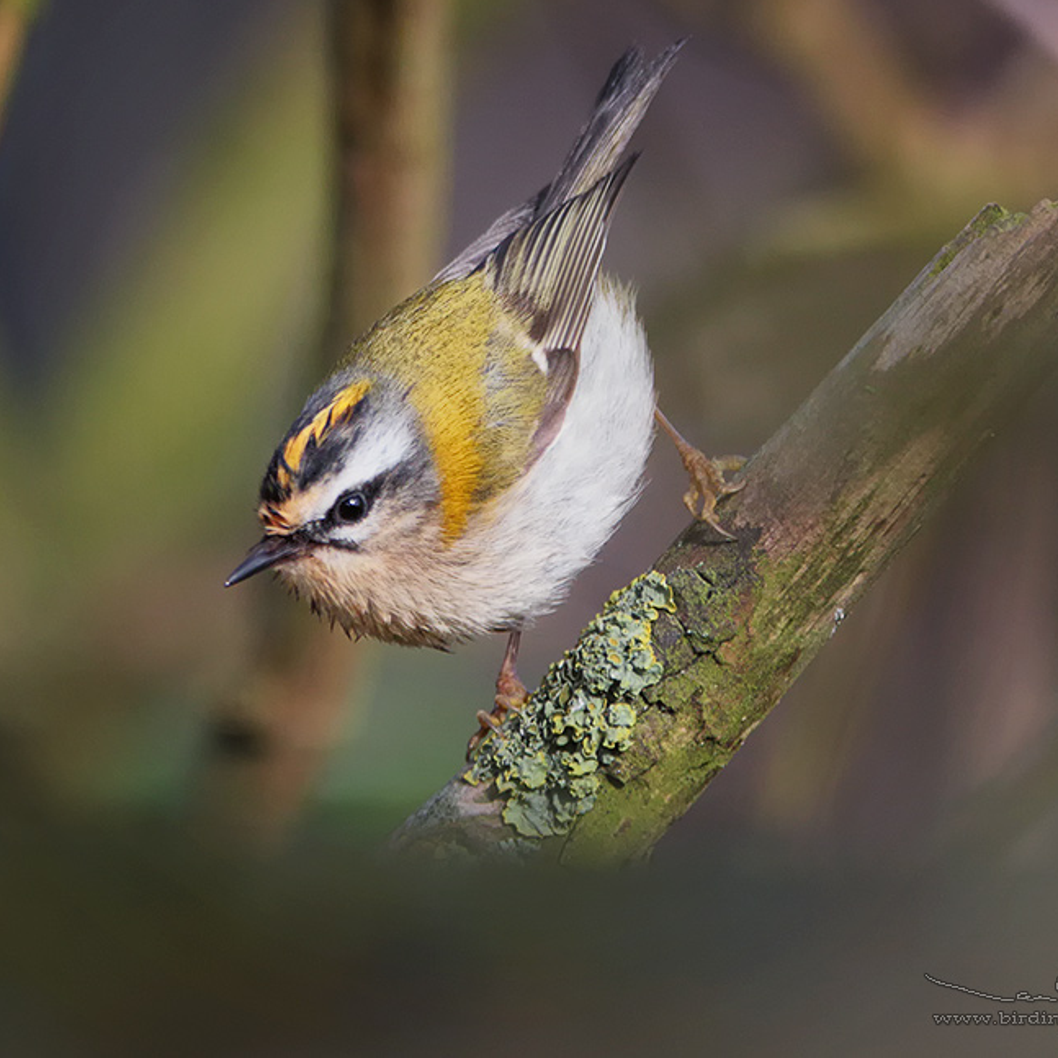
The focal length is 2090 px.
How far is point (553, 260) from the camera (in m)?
0.32
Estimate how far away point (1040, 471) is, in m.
0.37
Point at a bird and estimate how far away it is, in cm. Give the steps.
Pixel: (486, 427)
Endpoints: (365, 633), (681, 40)
Size in pixels = √((681 - 365)² + (633 - 40)²) = 672 px
True size ≈ 9.5 cm
Distance = focal length · true size / size in pixels = 2090 · 9.5 / 672 = 29.5 cm
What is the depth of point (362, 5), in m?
0.27
